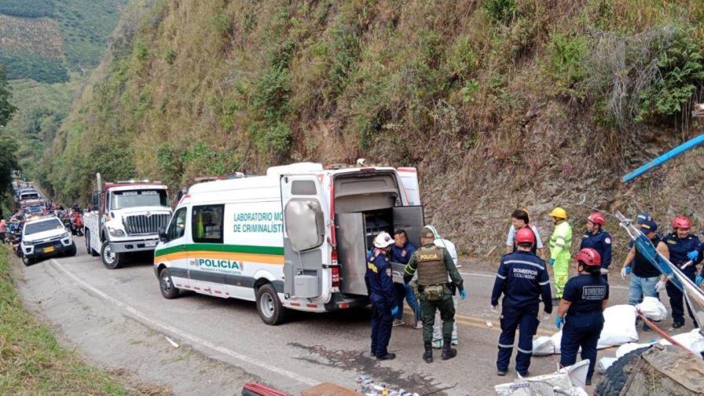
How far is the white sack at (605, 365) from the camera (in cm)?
547.7
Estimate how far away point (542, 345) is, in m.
6.227
